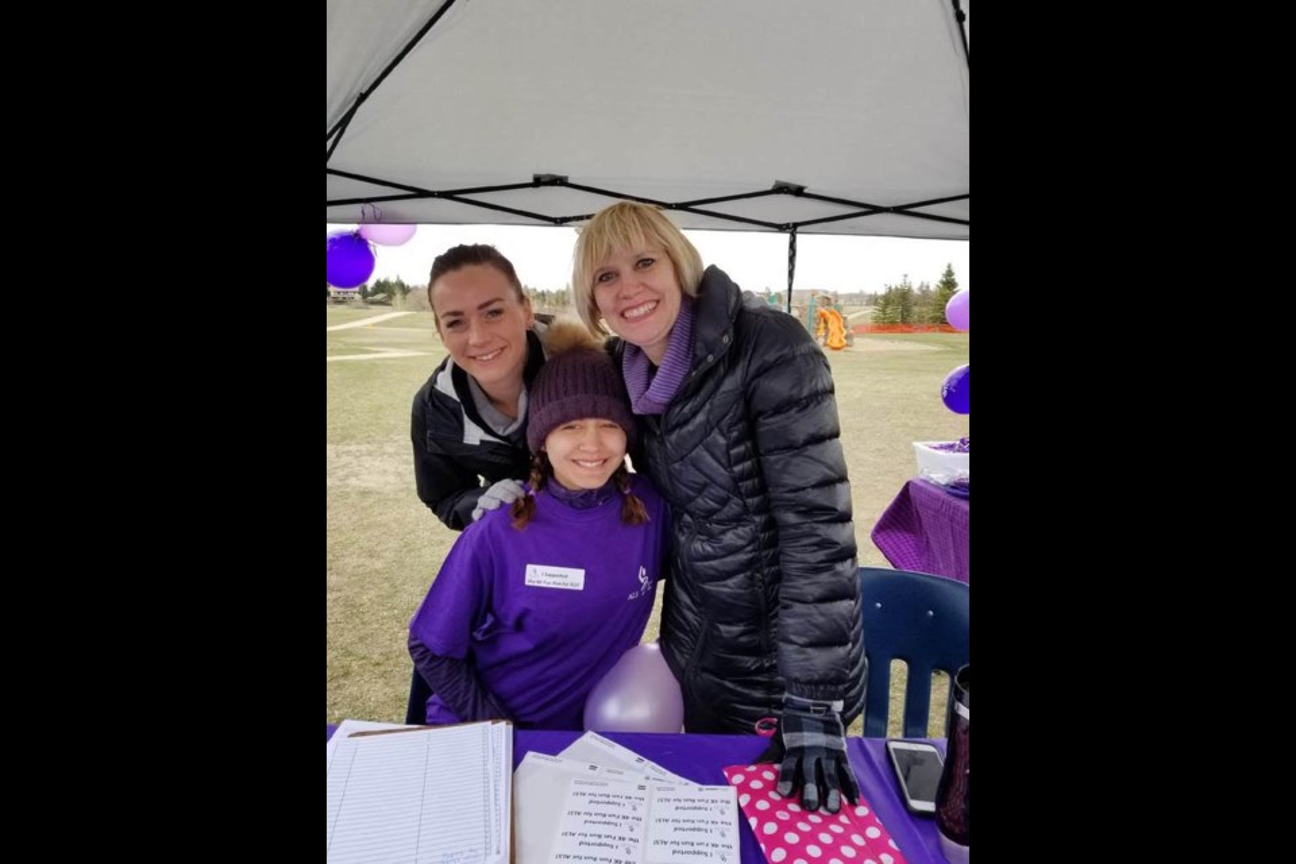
- the black glove at [813, 755]_width (m): 0.1
- viewer distance to the purple balloon at [636, 695] (m): 1.3
